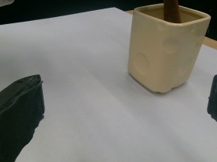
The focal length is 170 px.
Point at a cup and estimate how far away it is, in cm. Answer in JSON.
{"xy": [162, 49], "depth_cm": 20.7}
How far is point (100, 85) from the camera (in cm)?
26.8
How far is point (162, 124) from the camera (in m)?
0.210
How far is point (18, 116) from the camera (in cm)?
6.6
